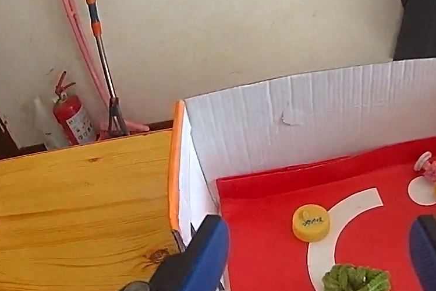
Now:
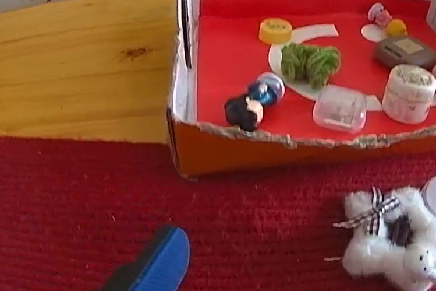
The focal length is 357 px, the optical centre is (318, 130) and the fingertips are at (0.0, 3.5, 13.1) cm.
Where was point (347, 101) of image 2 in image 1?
out of view
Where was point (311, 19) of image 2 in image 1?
[349, 185]
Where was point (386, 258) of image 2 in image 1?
out of view
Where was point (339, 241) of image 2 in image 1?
out of view
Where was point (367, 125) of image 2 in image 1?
out of view
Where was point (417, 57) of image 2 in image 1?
out of view
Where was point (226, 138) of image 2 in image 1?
out of view
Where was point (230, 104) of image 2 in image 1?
out of view
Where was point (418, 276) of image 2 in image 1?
out of view
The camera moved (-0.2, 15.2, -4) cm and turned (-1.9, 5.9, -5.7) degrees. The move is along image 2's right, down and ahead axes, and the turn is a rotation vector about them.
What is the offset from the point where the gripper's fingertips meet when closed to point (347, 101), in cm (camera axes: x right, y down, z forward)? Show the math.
Match in image 1: out of view, so can't triangulate
Depth ≈ 23.7 cm
Right of the camera = (x - centre x) * depth / focal length = (347 - 318) * 23.7 / 357 = 1.9 cm
Down from the camera = (y - centre y) * depth / focal length = (101 - 130) * 23.7 / 357 = -1.9 cm
Offset = (right, down, depth) - fingertips = (1.9, -1.9, 23.7) - (0.0, 3.5, 13.1) = (1.9, -5.4, 10.6) cm
Between the fingers? no
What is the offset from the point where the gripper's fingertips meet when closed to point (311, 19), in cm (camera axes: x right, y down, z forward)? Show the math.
Match in image 1: (349, 185)
Lens distortion: small
Without the rotation = (349, 185) rotated by (1.9, -5.9, 5.7) degrees = (307, 174)
Shift in y = 174 - 19 = 155 px
Pixels from centre = 174 - 130 = 44 px
Depth = (focal length * move down - pixels from centre * move ahead) / shift = (357 * 15.2 - 44 * (-4)) / 155 = (5426.4 - (-176)) / 155 = 5602.4 / 155 = 36.1 cm
Right of the camera ≈ -0.8 cm
Down from the camera ≈ -11.6 cm
Offset = (right, down, depth) - fingertips = (-0.8, -11.6, 36.1) - (0.0, 3.5, 13.1) = (-0.8, -15.1, 23.0) cm
Between the fingers? no
